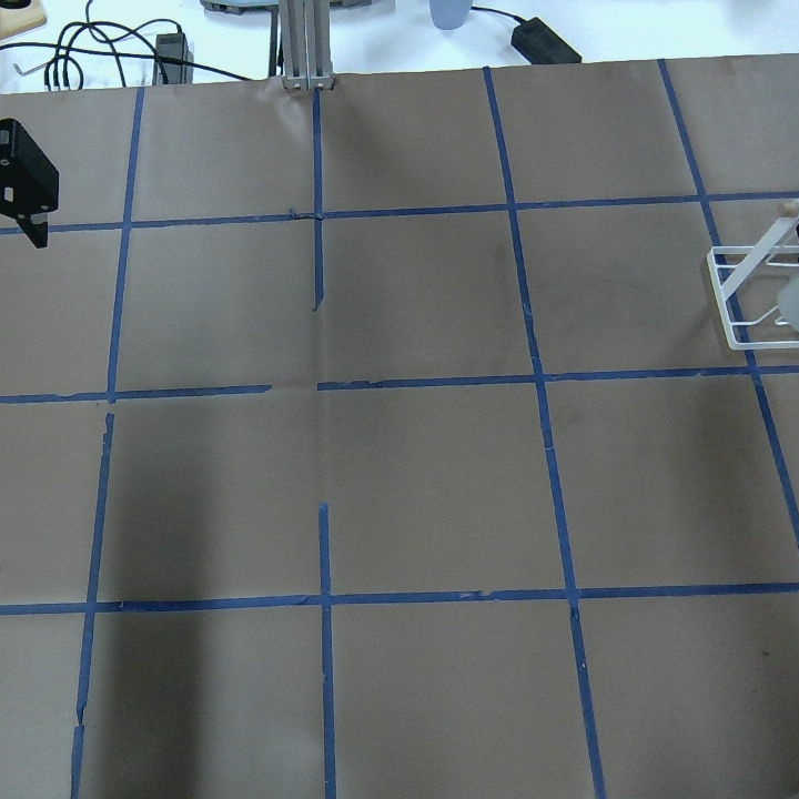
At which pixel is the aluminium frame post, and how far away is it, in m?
(305, 24), 0.970 m
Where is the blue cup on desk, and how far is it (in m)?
(448, 14), 1.186 m
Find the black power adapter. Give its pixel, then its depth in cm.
(537, 43), 115.5 cm
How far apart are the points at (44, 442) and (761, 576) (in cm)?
76.7
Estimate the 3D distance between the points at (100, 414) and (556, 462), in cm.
50.9
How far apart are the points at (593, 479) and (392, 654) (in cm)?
28.3
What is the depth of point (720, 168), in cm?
98.3
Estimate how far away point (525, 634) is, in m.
0.766
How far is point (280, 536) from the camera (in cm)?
81.3
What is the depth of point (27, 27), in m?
1.262
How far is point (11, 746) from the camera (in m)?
0.744
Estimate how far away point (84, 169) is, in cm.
103.5
